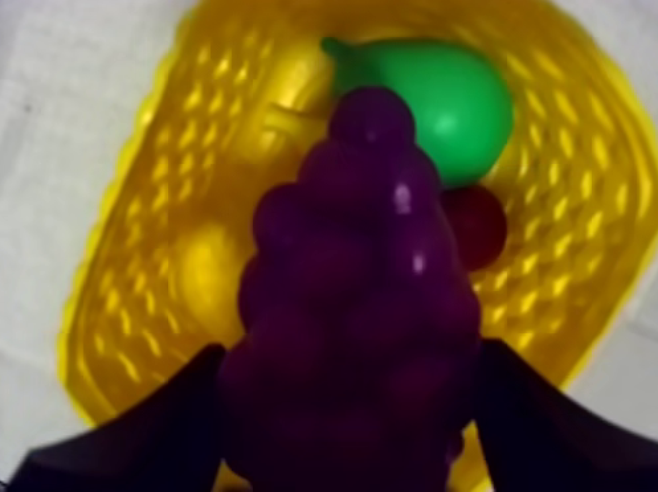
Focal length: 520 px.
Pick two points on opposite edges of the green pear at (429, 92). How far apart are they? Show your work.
Actual size ~ 6.9 cm
Edges: (367, 42), (502, 151)
Apparent size = sqrt((502 - 367)**2 + (151 - 42)**2) = 174 px
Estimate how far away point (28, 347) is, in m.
0.256
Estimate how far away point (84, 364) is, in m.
0.160
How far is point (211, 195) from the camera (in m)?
0.219
